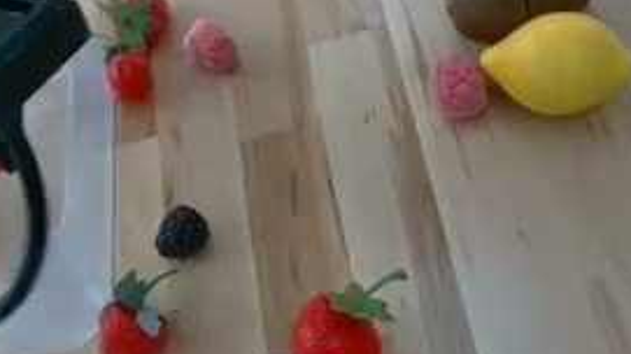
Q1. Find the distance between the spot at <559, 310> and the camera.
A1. 30.6 centimeters

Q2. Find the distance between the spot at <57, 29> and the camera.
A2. 29.3 centimeters

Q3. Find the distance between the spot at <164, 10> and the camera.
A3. 43.9 centimeters

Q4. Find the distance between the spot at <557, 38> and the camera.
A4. 33.4 centimeters

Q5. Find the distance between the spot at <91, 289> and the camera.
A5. 35.5 centimeters

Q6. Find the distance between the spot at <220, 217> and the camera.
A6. 36.2 centimeters

